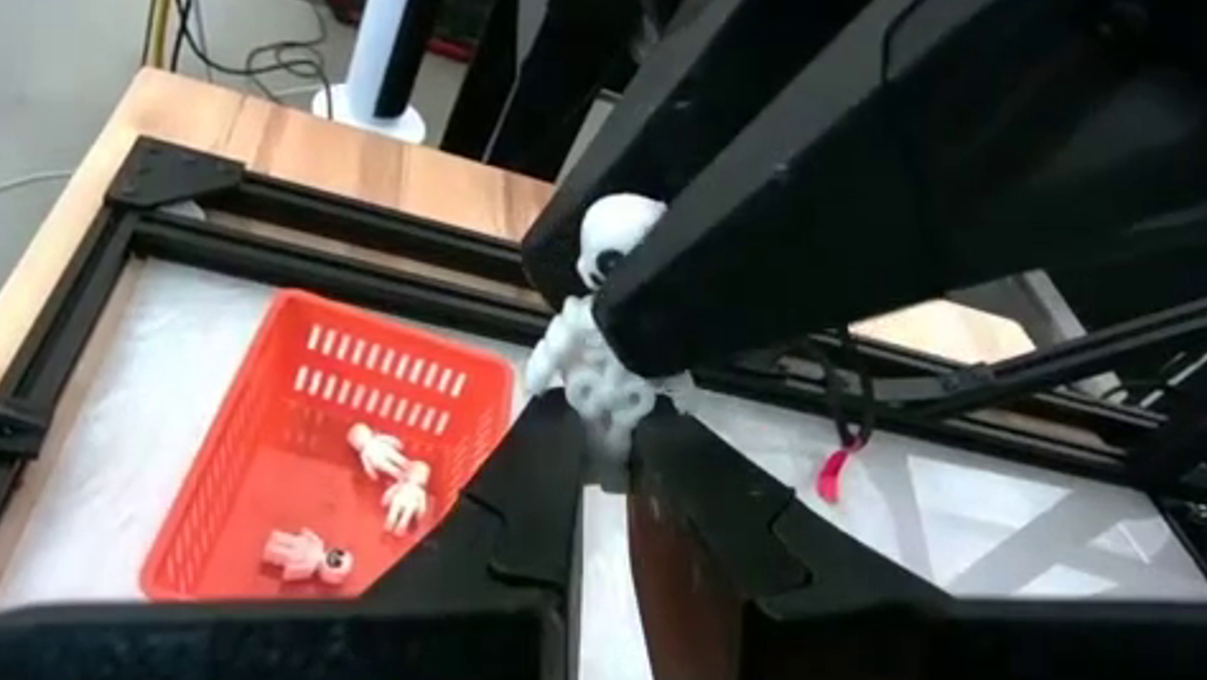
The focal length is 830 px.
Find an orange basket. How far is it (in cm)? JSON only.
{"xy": [345, 368], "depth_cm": 38.3}
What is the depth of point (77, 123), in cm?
169.2
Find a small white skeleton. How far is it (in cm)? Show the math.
Location: (294, 548)
Edges: (263, 551), (352, 560)
Size in the image = sqrt((352 - 263)^2 + (560 - 551)^2) = 89 px
Physical size ≈ 3.4 cm
Distance = focal length * physical size / size in the image = 830 * 3.4 / 89 = 31.7 cm
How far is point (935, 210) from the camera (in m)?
0.086
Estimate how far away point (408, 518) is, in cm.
35.6
